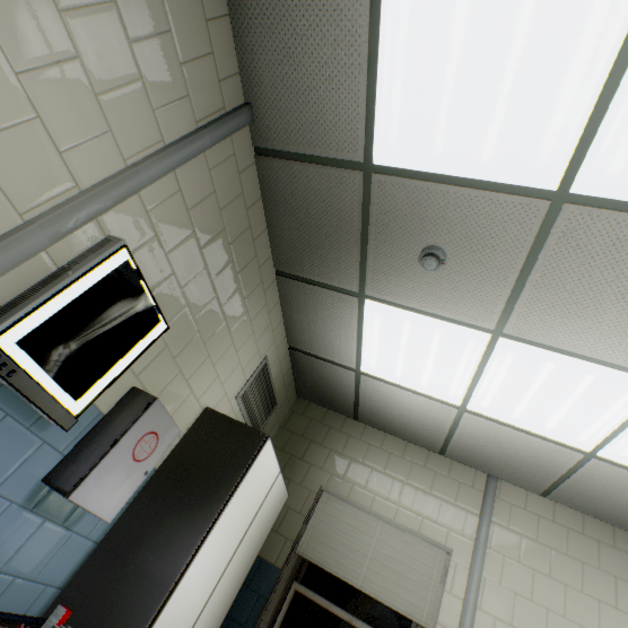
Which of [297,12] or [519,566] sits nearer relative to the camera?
[297,12]

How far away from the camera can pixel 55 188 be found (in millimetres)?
1427

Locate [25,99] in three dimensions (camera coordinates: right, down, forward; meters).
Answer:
(-0.98, -0.72, 1.27)

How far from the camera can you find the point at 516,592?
300 centimetres

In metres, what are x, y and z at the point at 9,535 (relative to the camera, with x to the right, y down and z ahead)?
(-1.39, 1.02, 1.61)

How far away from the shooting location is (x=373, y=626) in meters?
3.03

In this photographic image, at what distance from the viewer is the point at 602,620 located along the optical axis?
2835 mm

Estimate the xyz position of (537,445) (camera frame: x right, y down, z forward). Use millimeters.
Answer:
(1924, 1139, 3053)

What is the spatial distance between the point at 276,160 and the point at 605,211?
1.84m

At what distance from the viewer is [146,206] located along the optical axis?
5.95ft

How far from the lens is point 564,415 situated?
2689 mm

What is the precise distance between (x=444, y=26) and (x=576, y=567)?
165 inches

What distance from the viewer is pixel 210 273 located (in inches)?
94.0

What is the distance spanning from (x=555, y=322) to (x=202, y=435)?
245 cm

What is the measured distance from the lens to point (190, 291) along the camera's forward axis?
2259 millimetres

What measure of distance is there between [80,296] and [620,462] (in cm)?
378

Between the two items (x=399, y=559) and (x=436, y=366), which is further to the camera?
(x=399, y=559)

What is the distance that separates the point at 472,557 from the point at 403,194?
321 centimetres

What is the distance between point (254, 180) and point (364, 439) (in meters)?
2.99

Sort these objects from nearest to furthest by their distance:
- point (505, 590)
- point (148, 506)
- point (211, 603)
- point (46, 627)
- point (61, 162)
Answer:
1. point (61, 162)
2. point (46, 627)
3. point (148, 506)
4. point (211, 603)
5. point (505, 590)

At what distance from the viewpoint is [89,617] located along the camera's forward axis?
72.0 inches

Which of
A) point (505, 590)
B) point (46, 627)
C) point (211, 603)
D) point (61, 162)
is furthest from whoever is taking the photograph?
point (505, 590)

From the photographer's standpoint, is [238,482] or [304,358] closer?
[238,482]
